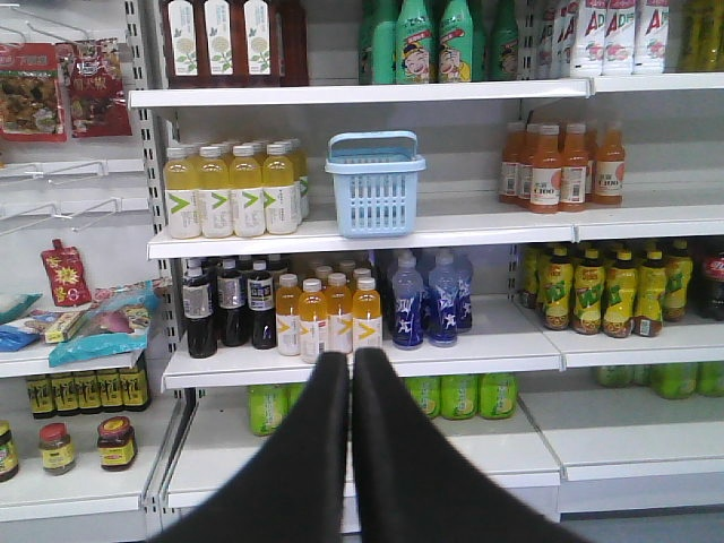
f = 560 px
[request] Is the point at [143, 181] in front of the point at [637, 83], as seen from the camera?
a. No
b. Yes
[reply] a
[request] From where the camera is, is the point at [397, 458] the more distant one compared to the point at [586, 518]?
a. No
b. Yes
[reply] a
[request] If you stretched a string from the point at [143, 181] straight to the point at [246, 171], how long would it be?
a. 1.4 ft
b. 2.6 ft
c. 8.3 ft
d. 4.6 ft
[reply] a
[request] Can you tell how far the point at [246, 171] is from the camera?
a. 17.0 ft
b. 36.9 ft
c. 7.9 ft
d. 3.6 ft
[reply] d
